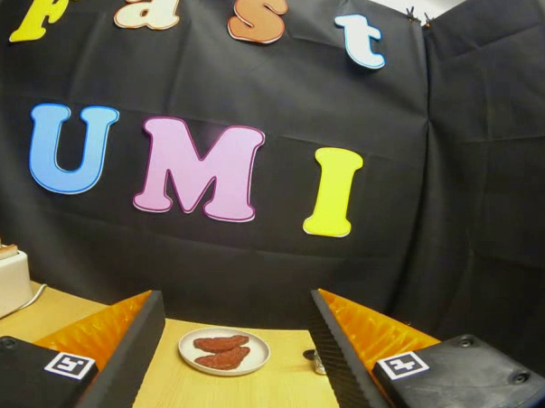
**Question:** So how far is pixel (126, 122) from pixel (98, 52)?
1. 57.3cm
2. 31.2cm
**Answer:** 2.

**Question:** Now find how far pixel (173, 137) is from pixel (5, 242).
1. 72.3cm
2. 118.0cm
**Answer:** 1.

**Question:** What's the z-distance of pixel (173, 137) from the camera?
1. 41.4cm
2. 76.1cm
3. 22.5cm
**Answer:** 2.

